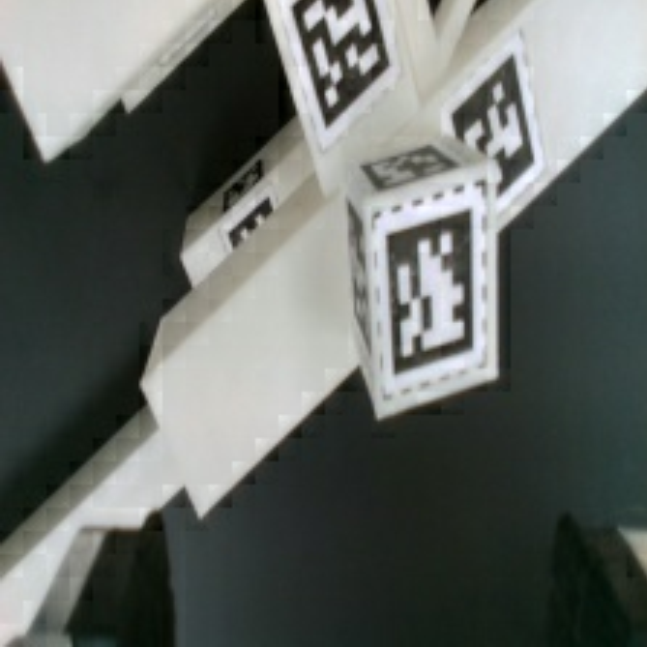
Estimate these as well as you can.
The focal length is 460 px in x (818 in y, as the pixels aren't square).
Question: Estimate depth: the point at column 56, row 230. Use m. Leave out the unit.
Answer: 0.21

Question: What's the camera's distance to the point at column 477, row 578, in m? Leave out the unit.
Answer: 0.28

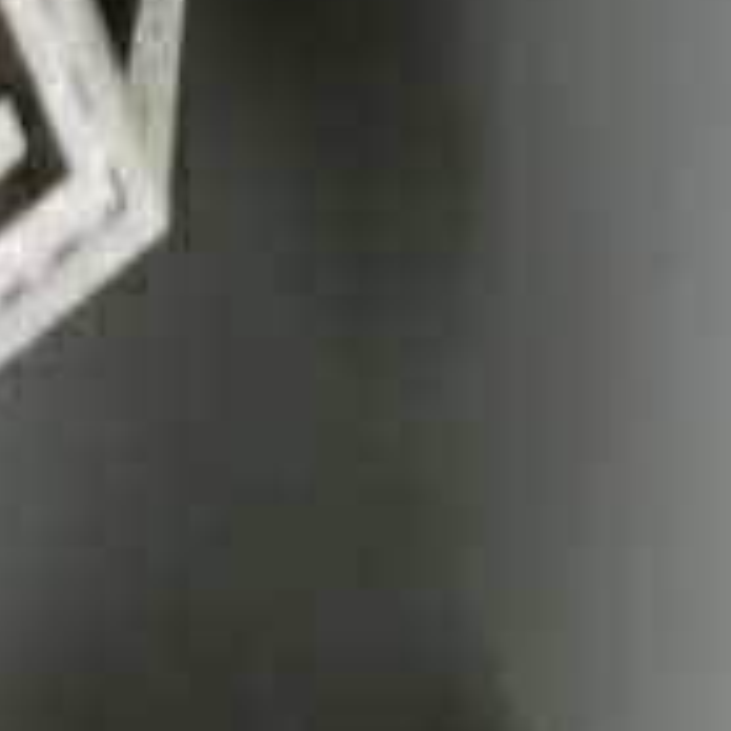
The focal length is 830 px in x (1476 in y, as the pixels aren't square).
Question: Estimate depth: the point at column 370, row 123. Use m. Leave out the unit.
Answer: 0.10

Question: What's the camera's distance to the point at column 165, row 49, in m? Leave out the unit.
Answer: 0.08

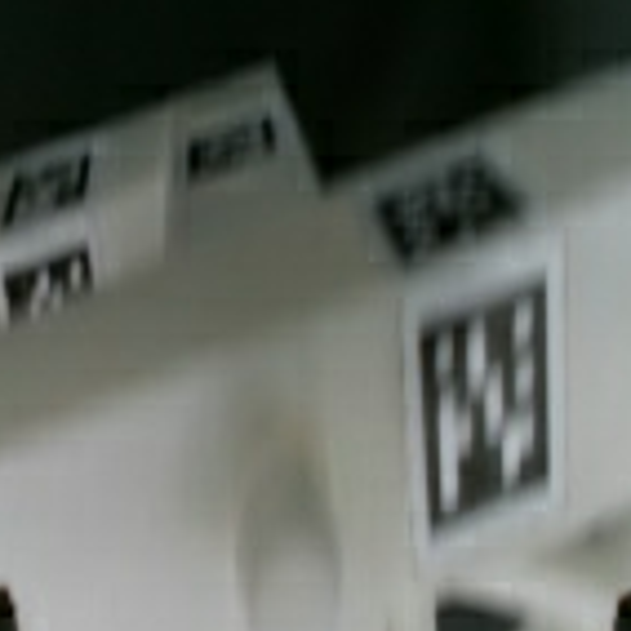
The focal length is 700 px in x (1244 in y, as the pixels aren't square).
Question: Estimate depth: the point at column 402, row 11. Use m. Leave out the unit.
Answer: 0.20

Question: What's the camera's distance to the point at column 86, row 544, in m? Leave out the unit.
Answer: 0.13

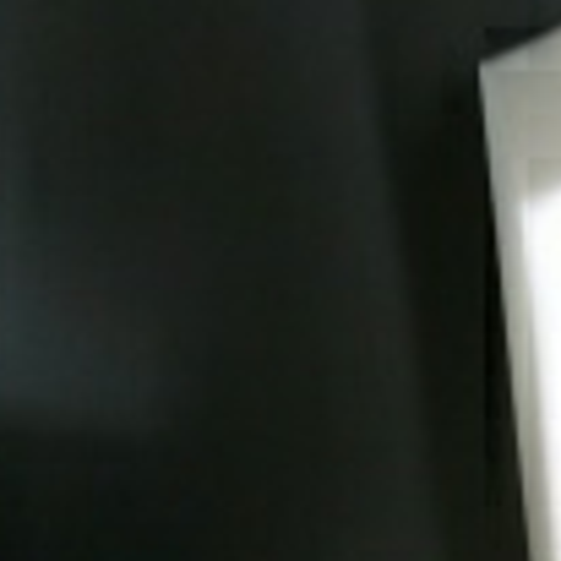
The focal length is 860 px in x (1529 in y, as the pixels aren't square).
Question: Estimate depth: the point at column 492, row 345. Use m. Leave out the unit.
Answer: 0.17

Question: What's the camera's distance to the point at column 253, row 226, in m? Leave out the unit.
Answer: 0.17

